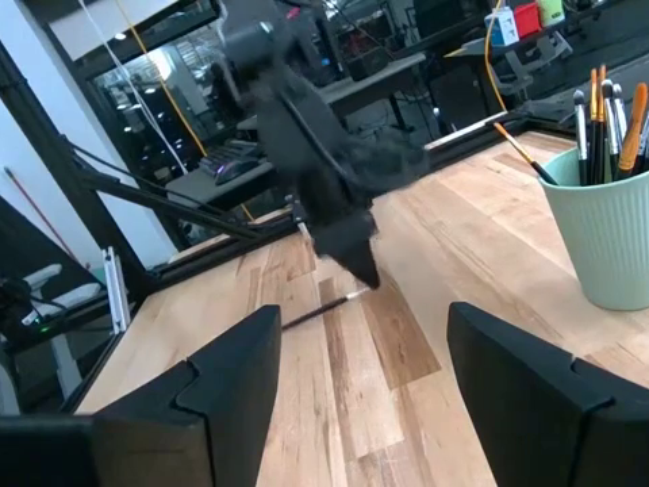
what depth is point (534, 432) at approx. 70 mm
Please verify whether the lens is less than 400 mm from point (407, 194). Answer yes or no. no
From the camera, how far is point (148, 87)? approx. 3404 mm
